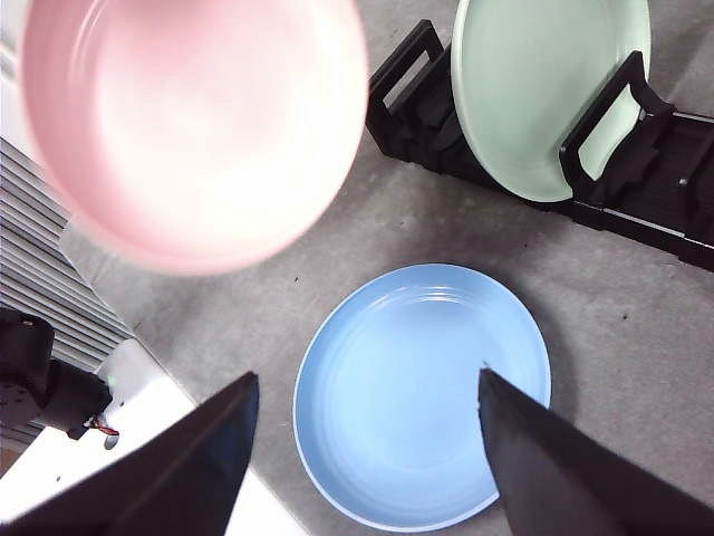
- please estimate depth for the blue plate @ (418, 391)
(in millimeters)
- 382 millimeters
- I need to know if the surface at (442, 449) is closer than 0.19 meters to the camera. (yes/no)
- no
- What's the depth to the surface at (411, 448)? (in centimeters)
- 36.0 centimeters
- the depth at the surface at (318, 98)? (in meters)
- 0.296 meters
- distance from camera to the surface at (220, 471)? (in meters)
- 0.097 meters
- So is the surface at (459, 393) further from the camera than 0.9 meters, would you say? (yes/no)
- no
